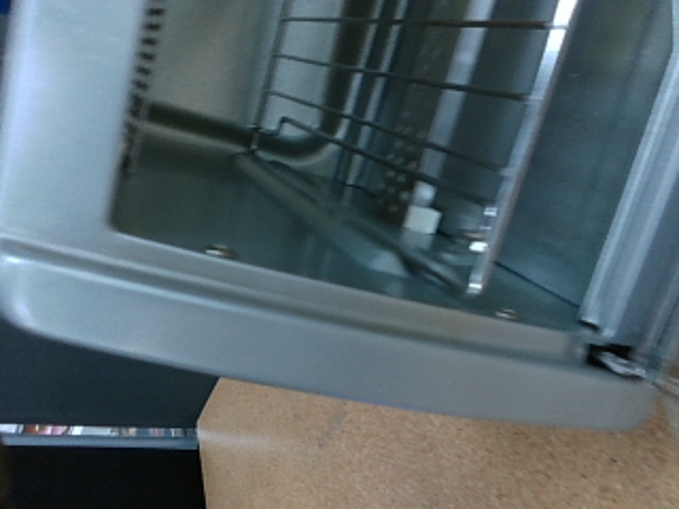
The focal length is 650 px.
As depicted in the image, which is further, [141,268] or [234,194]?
[234,194]

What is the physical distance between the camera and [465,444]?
36.2cm

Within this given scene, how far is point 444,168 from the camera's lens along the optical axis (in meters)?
0.275

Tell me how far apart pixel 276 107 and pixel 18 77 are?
224 mm

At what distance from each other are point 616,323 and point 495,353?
1.75 inches

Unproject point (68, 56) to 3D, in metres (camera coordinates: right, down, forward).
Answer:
(-0.058, -0.040, 0.134)

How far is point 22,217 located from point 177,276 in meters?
0.034

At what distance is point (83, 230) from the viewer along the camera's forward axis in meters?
0.142

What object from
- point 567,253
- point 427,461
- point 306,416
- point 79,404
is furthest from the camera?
point 79,404

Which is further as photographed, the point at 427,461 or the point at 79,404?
the point at 79,404

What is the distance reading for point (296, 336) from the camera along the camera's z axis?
15.1cm

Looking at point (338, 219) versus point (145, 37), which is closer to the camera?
point (145, 37)

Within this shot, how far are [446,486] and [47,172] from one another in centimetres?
30.0

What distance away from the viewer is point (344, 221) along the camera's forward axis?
22.6cm

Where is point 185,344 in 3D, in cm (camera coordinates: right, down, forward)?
(-3.7, 2.0, 14.6)

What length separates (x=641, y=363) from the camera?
0.630 ft

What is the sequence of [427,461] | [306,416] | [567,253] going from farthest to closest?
[306,416], [427,461], [567,253]

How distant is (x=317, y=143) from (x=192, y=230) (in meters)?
0.207

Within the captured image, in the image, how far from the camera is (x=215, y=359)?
14.8 cm

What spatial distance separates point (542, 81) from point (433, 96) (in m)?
0.115

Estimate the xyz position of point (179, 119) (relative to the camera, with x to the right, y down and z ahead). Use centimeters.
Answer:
(-8.8, -6.9, 33.6)

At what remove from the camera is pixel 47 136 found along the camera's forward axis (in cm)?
13.7

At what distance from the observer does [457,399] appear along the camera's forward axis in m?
0.167
